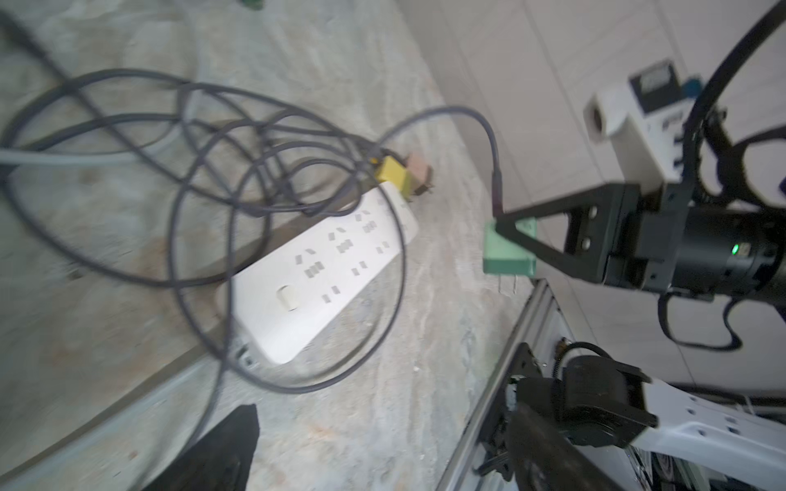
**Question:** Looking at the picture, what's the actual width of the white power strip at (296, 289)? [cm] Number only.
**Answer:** 7.0

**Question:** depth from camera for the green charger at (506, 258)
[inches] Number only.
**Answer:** 9.6

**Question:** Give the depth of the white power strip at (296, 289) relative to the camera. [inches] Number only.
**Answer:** 8.5

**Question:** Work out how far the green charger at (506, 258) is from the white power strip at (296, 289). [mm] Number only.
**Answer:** 182

